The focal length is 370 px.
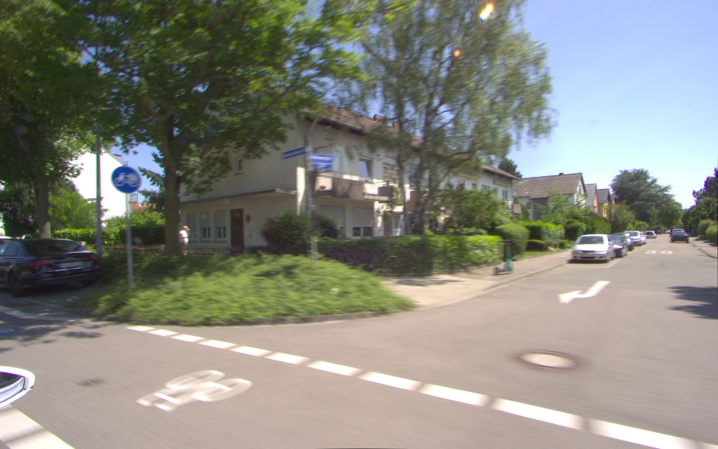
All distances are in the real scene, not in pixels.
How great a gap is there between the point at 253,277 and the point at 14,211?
97.5 ft

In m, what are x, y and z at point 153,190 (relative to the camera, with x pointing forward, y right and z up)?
(38.28, -21.52, 4.10)

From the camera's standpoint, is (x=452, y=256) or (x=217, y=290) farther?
(x=452, y=256)

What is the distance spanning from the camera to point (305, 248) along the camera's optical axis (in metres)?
12.8

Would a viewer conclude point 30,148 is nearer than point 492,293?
No

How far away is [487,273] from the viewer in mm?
14127

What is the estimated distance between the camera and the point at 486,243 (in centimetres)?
1575

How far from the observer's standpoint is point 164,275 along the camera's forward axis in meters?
9.35

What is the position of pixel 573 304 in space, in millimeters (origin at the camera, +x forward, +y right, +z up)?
(8312, 4835, -1580)

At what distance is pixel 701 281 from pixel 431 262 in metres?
8.69

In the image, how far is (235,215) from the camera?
2033 cm

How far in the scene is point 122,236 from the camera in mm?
22618

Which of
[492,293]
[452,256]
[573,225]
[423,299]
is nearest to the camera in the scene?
[423,299]

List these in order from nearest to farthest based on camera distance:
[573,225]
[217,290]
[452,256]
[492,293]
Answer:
[217,290] < [492,293] < [452,256] < [573,225]

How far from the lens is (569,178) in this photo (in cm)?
5878

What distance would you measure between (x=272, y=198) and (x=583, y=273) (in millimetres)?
14089

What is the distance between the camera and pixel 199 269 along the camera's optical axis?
346 inches

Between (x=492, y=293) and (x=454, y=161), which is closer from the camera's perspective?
(x=492, y=293)

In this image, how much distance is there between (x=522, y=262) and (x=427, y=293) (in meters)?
11.3

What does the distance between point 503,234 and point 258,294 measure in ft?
49.1

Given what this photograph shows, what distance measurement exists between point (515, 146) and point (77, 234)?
2514 cm

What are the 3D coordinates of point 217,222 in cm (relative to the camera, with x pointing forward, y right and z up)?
(2180, -844, 51)

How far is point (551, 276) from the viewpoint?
13870 mm
